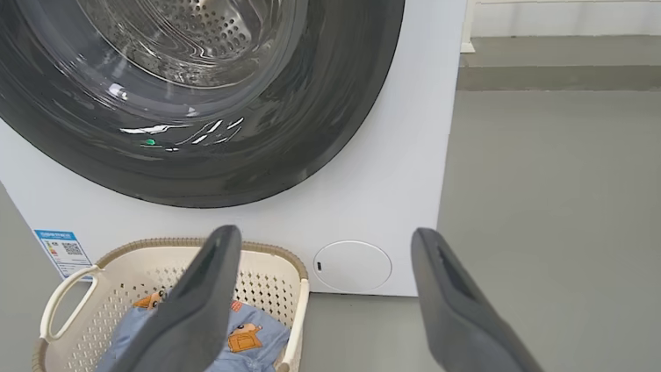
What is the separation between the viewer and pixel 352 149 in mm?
475

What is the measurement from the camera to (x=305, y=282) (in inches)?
19.22

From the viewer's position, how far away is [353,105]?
0.391 m

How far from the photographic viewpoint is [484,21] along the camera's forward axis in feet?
4.210

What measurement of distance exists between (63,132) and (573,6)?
133.8 cm

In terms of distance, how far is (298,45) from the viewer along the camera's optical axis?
394 millimetres

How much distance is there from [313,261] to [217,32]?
12.36 inches

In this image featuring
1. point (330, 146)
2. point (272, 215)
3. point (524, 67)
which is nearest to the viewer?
point (330, 146)

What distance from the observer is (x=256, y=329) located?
537 mm

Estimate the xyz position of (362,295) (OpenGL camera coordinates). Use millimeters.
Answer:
(45, -160, -649)

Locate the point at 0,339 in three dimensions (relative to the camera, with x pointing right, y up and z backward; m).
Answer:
(-0.483, -0.226, -0.611)

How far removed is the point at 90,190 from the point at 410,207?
402 millimetres

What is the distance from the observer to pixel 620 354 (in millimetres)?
553

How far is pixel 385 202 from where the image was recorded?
0.514 m

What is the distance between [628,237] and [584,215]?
0.073 meters

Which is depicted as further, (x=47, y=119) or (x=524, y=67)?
(x=524, y=67)

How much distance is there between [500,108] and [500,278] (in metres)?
0.584

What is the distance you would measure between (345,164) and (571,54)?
1.000 meters

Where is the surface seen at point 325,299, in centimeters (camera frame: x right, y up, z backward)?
(-0.9, -16.7, -64.7)

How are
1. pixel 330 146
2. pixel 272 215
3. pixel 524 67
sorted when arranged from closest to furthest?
pixel 330 146 < pixel 272 215 < pixel 524 67

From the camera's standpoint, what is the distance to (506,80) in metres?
1.183

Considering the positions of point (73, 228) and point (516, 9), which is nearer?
point (73, 228)

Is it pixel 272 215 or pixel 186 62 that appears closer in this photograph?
pixel 186 62
